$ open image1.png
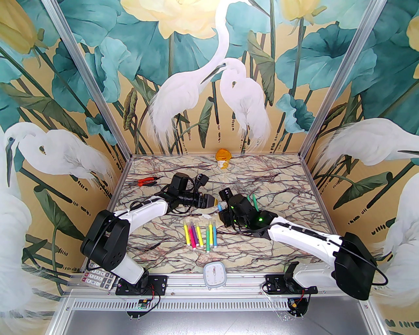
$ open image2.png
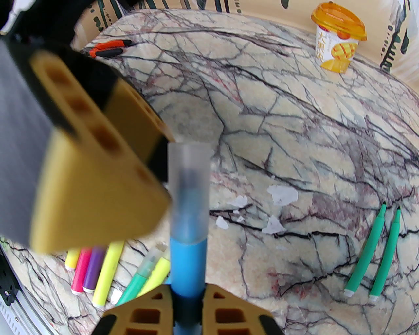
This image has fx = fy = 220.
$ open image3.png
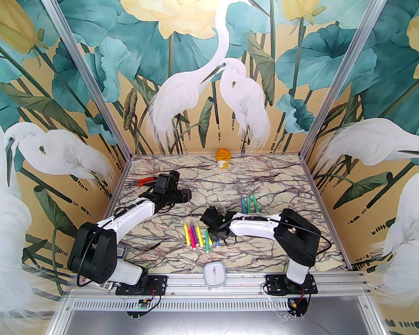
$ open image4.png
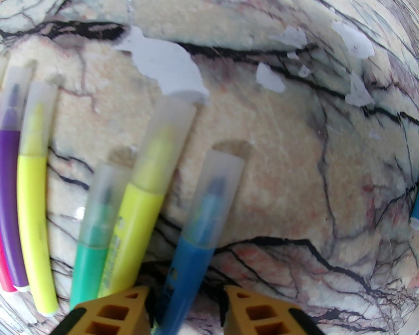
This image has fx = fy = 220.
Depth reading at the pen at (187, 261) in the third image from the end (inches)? About 3.0 inches.
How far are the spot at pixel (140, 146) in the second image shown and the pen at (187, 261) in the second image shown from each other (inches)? Estimated: 2.6 inches.
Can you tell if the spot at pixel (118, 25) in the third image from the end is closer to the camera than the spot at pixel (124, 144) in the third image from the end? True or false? False
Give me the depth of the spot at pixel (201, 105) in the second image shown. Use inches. Approximately 11.8 inches.
